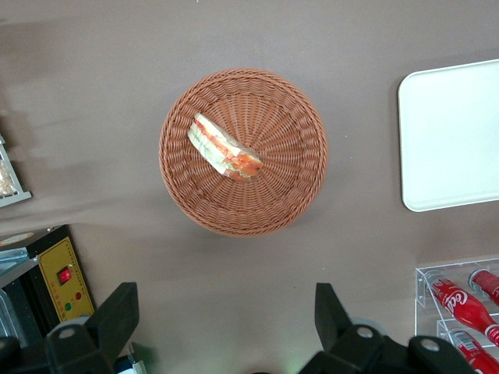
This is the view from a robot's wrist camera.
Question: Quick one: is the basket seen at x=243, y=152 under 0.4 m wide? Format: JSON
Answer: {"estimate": true}

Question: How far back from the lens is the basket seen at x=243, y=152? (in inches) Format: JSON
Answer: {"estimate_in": 18.3}

